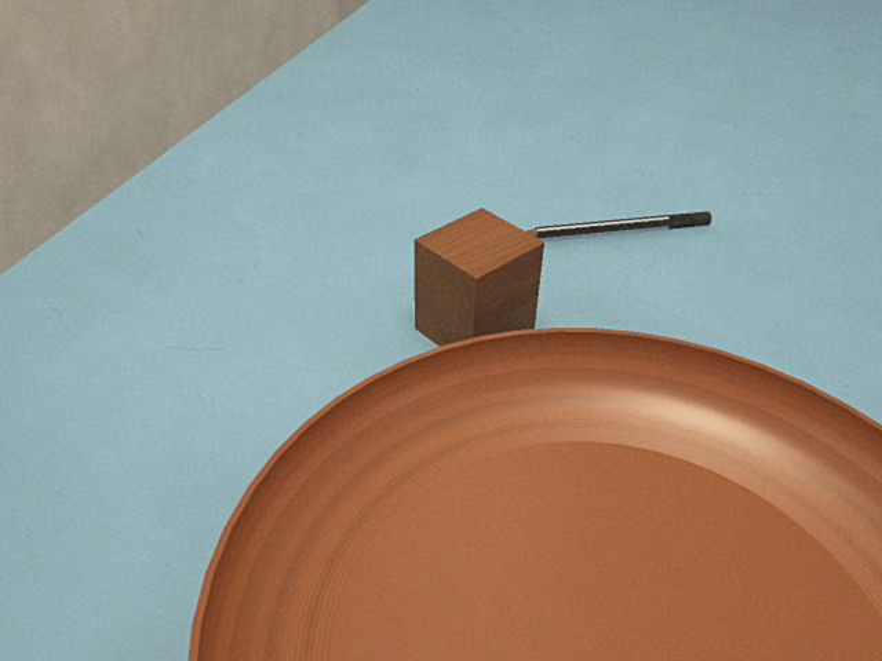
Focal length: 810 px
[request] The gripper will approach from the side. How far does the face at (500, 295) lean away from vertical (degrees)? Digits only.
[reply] 0
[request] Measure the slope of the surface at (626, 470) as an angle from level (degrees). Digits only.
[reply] 0
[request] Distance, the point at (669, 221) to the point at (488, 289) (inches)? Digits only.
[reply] 6
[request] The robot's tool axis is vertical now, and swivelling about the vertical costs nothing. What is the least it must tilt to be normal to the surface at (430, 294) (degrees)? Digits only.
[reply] 90
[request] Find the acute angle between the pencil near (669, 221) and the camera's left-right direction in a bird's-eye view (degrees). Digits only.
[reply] 11
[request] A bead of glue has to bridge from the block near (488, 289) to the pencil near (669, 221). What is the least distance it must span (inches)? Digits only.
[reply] 2
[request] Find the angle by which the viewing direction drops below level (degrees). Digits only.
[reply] 39
